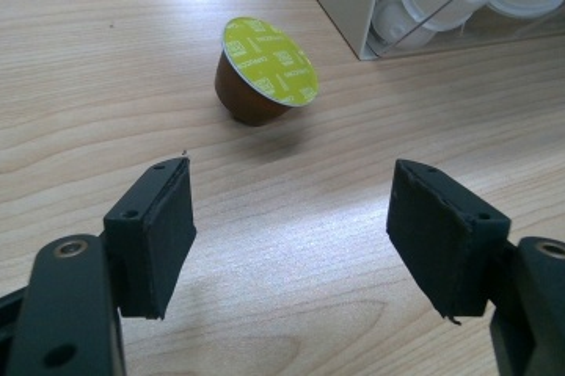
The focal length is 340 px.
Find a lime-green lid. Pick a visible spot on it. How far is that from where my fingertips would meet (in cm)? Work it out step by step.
Where the fingertips would meet: pixel (285, 173), depth ≈ 10.8 cm
Lime-green lid: pixel (270, 63), depth ≈ 15.8 cm
Forward = object depth - fingertip depth = 15.8 - 10.8 = 5.0 cm
Right of the fingertips ≈ -0.4 cm
Down from the fingertips ≈ -5.3 cm
Straight-line distance = √(forward² + right² + down²) = √(5.0² + (-0.4)² + (-5.3)²) = 7.3 cm
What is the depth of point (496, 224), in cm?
7.0
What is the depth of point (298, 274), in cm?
14.6
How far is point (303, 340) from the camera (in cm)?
13.2
